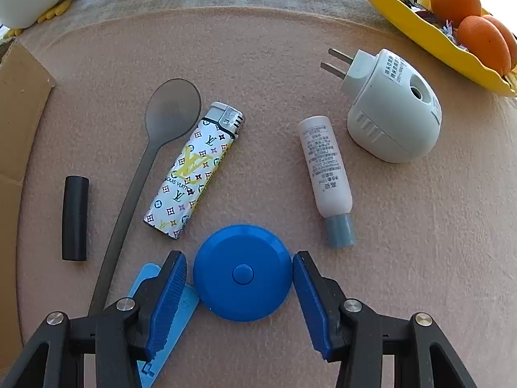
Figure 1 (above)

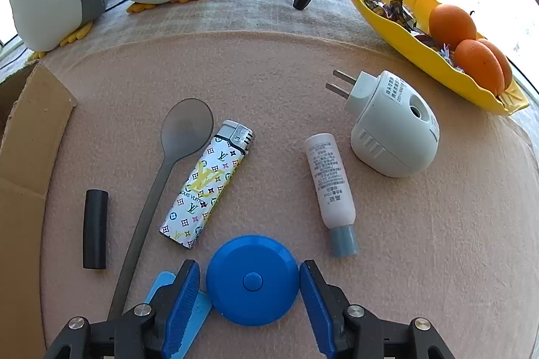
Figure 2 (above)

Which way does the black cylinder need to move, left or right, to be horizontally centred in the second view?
right

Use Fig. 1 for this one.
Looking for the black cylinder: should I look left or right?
left

